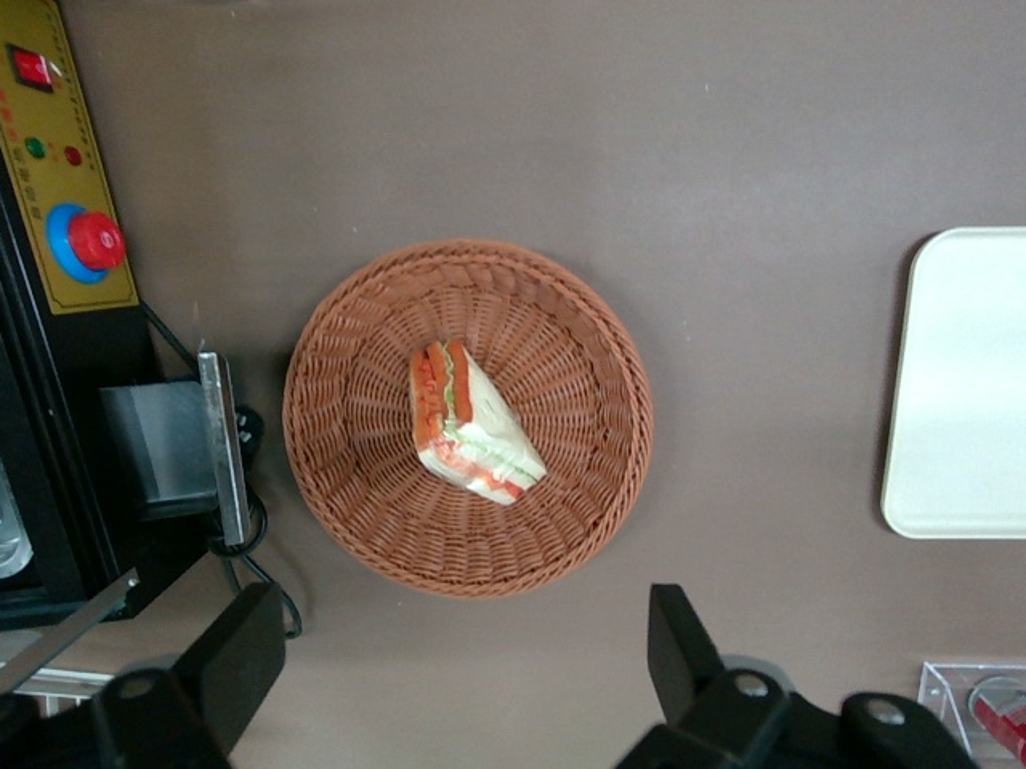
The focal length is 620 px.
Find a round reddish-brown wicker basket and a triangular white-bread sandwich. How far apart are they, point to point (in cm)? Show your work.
Round reddish-brown wicker basket: pixel (369, 463), depth ≈ 54.6 cm
Triangular white-bread sandwich: pixel (473, 423), depth ≈ 41.0 cm
Difference across the image ≈ 10.9 cm
Depth difference = 54.6 − 41.0 = 13.6 cm
Distance = √(difference across the image² + depth difference²) = √(10.9² + 13.6²) = 17.4 cm
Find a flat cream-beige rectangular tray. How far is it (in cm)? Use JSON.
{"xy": [978, 385], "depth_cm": 52.2}
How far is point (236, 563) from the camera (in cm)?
58.2
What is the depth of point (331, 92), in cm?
49.1
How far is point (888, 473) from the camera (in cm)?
53.8
